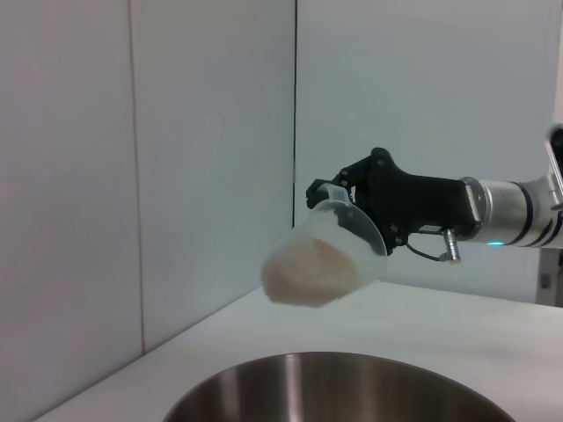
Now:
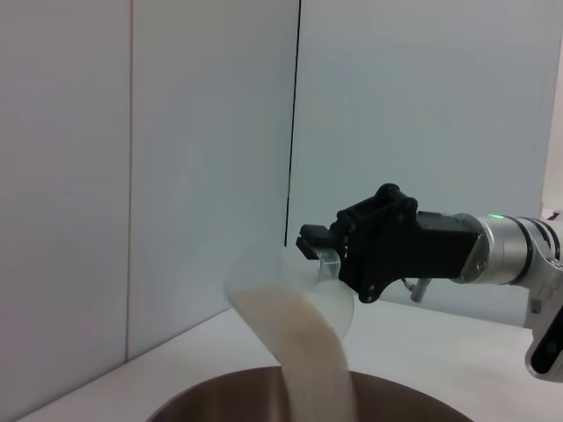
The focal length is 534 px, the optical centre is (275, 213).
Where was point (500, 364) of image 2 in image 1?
[515, 342]
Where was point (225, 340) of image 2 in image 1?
[240, 329]
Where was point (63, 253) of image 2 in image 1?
[77, 250]
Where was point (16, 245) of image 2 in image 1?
[30, 244]
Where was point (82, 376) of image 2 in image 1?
[101, 370]
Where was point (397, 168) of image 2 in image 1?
[404, 150]
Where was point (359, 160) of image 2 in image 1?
[366, 144]
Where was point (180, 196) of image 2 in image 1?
[189, 188]
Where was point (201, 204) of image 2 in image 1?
[209, 195]
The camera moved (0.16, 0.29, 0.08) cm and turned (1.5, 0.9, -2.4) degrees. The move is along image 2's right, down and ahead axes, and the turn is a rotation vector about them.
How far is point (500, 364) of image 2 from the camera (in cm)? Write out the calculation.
In image 1: (515, 342)
Lens distortion: small
Corrected for the turn = (515, 342) rotated by (-1.5, -0.9, 2.4) degrees = (501, 366)
Parallax in y = 366 - 364 = 2 px, too small to triangulate
Depth by eye: about 66.5 cm
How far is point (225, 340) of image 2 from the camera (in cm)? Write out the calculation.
In image 1: (240, 329)
Lens distortion: small
Corrected for the turn = (240, 329) rotated by (-1.5, -0.9, 2.4) degrees = (226, 342)
Parallax in y = 342 - 340 = 2 px, too small to triangulate
Depth by eye: about 69.9 cm
